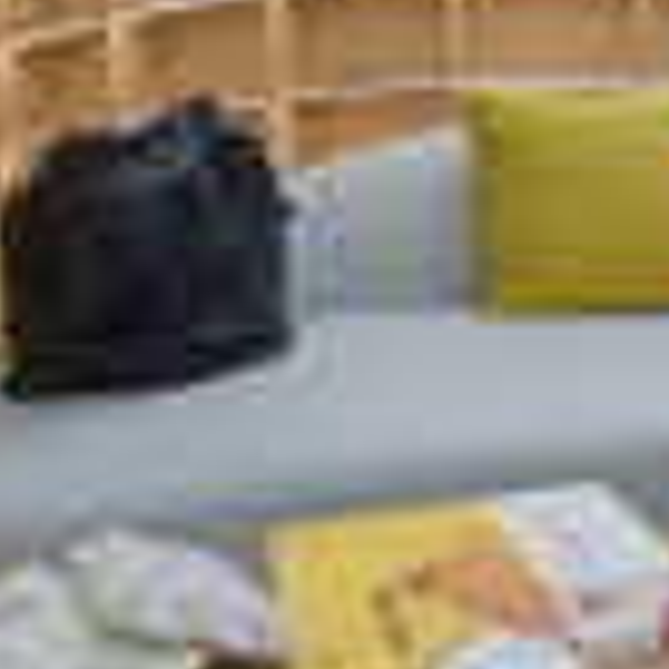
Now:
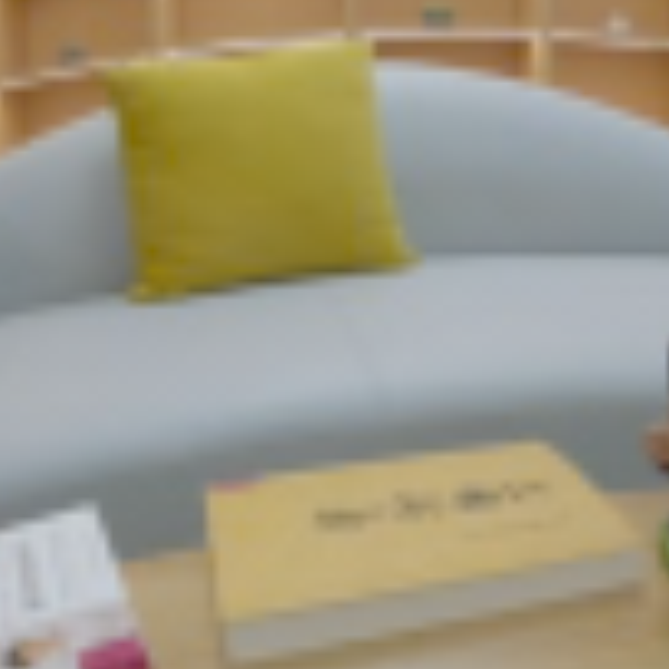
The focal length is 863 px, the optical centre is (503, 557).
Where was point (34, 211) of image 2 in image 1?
[381, 217]
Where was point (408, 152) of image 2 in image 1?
out of view
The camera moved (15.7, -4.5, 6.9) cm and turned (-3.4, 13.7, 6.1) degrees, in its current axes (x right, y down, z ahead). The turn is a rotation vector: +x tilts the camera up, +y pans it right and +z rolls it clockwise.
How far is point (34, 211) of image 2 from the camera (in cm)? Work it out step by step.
Same point in image 1: (381, 217)
Lens distortion: too large to triangulate
Depth ~ 103.8 cm
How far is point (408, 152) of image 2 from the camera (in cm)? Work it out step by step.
Same point in image 1: out of view, so can't triangulate
Depth ~ 118.8 cm
